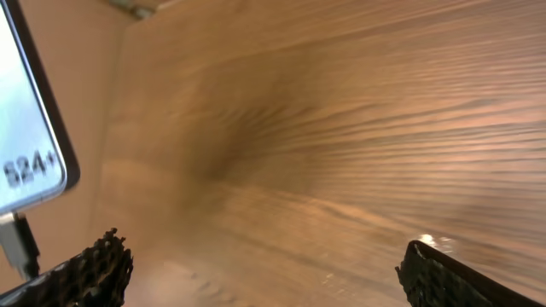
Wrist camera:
* **the phone at 38,162 forward offset from the gripper tips along the approach axis:** 2.9 centimeters
* **the phone at 38,162 horizontal side vs hand:** left
